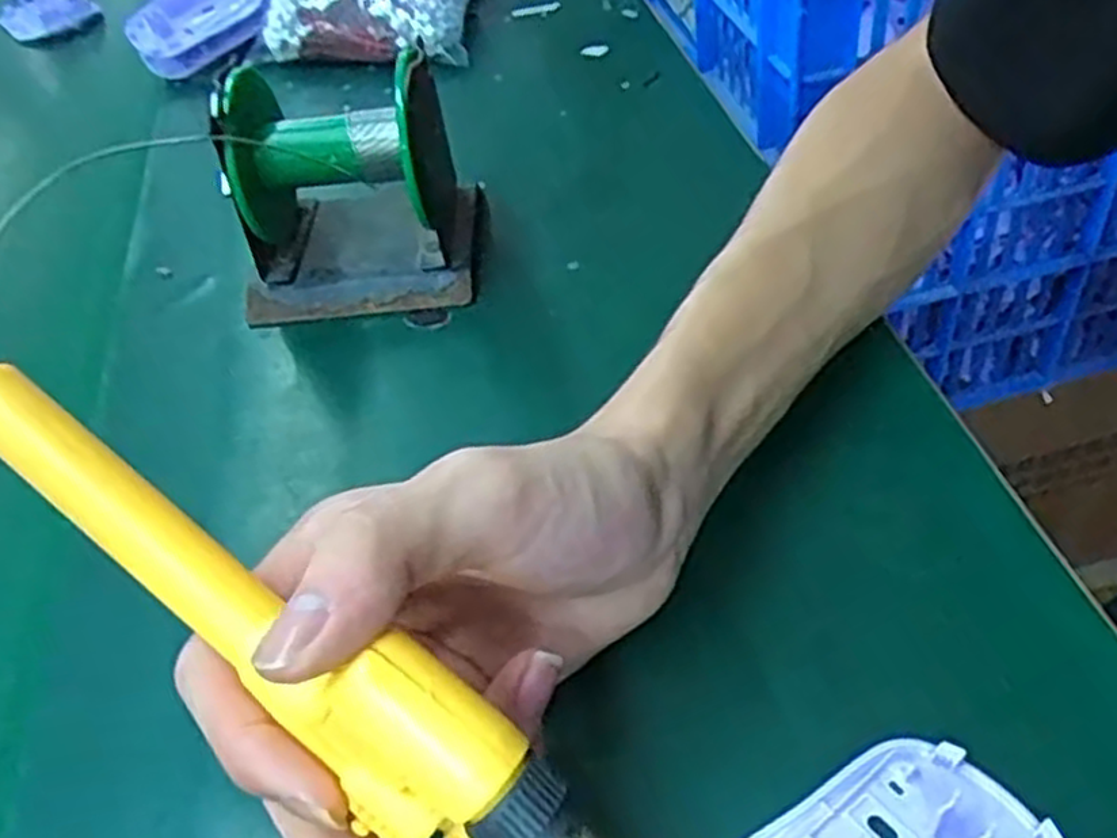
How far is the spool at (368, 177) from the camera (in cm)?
38.5
